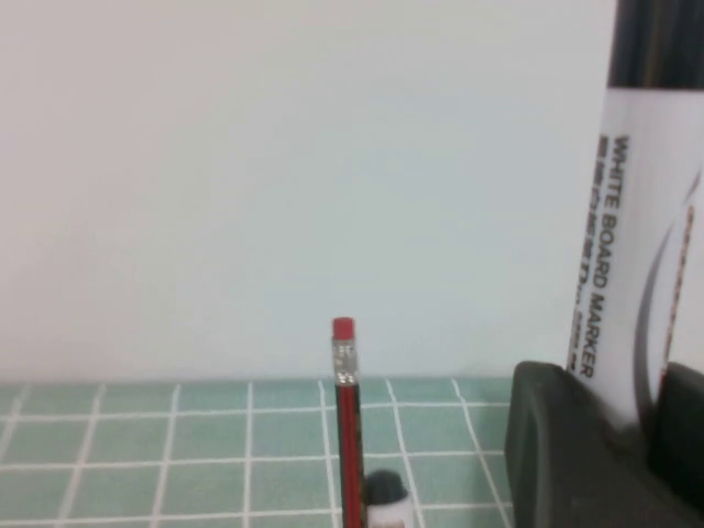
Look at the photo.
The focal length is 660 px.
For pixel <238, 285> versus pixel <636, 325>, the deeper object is pixel <238, 285>.
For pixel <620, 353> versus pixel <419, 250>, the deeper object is pixel <419, 250>.
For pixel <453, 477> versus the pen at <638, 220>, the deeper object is pixel <453, 477>.
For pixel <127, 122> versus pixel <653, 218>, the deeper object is pixel <127, 122>.
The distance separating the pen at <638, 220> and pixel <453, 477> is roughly 13.8 inches.
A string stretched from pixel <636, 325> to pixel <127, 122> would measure 14.0 inches.
